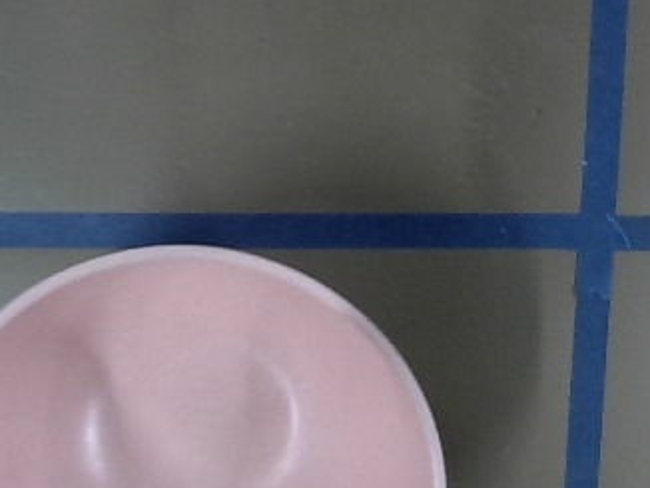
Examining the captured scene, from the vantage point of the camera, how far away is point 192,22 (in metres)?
0.243

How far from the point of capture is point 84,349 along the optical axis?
24.7 centimetres

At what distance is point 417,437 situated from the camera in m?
0.214

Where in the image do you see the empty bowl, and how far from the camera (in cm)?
[182, 473], 25.9 cm

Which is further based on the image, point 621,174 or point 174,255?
point 621,174

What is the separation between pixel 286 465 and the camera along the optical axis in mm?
256

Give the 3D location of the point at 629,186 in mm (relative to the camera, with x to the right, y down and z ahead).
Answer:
(83, -16, 252)

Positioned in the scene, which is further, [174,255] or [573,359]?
[573,359]

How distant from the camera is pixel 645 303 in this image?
258 mm

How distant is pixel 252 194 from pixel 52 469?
0.091m

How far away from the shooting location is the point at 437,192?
0.825ft

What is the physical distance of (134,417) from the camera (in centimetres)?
25.7

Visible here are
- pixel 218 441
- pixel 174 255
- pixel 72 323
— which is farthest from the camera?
pixel 218 441

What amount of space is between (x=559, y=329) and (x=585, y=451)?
0.037 metres

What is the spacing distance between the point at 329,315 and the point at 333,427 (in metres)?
0.039

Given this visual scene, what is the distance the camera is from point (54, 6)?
0.791ft

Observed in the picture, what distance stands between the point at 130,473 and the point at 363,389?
0.244ft

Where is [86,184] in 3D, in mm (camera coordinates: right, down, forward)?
(-64, -16, 249)
